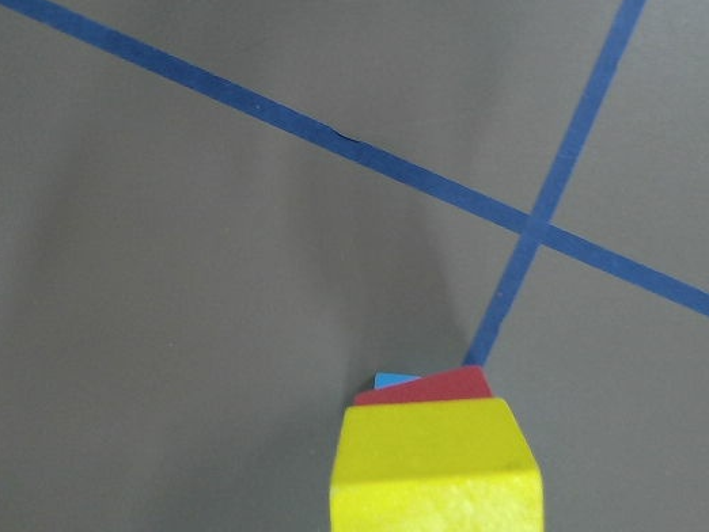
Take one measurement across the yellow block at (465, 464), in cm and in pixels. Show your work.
Real size ~ 4.9 cm
Opposite edges: (336, 464), (537, 464)
Size in pixels = 537 - 336 = 201 px
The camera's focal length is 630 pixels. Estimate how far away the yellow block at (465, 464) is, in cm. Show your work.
Depth = focal length * real size / size in pixels = 630 * 4.9 / 201 = 15.4 cm
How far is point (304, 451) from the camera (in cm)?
29.2
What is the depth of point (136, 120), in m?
0.277
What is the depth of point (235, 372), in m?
0.288
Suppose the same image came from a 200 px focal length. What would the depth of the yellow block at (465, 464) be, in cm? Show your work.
Depth = focal length * real size / size in pixels = 200 * 4.9 / 201 = 4.9 cm
